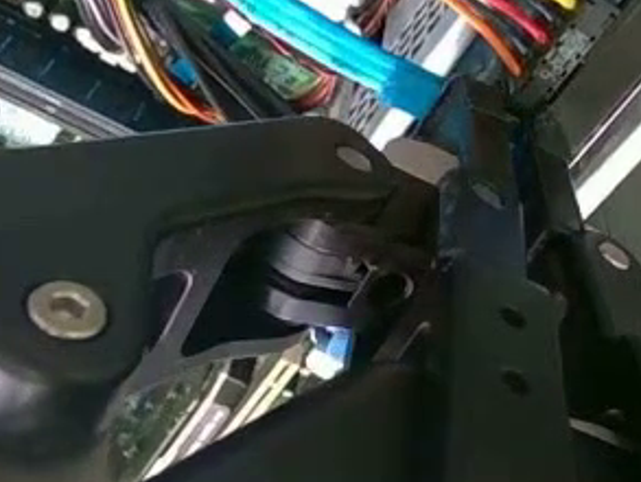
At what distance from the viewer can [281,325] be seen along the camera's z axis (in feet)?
0.36

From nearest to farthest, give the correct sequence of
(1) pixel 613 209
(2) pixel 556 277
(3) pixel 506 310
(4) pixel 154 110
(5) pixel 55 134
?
(3) pixel 506 310 → (2) pixel 556 277 → (1) pixel 613 209 → (4) pixel 154 110 → (5) pixel 55 134

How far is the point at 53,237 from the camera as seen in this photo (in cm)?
8.0

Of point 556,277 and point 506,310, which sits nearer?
point 506,310

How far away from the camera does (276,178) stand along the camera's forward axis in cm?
10.1

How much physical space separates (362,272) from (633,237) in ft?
0.57

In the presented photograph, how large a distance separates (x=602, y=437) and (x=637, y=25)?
82 mm

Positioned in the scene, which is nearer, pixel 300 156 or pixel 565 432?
pixel 565 432

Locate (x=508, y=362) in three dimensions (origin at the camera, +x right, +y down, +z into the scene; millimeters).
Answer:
(18, 12, 83)

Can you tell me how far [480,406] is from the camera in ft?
0.25

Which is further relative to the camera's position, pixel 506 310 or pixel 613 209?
pixel 613 209

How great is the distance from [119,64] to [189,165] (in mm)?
224

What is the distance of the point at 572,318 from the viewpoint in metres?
0.11

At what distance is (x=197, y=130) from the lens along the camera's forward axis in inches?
4.01

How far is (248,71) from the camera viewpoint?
0.857 ft

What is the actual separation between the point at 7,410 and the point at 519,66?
10.5 cm

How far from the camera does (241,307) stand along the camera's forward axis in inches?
4.22

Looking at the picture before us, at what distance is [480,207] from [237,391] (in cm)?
22.3

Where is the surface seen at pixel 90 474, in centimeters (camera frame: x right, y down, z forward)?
(-1.9, 1.9, 7.6)

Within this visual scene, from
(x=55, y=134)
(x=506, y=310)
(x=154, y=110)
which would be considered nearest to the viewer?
(x=506, y=310)

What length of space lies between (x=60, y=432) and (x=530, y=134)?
10.1 centimetres

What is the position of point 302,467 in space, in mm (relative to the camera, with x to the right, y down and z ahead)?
(-1, 18, 73)

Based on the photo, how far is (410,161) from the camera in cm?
12.6
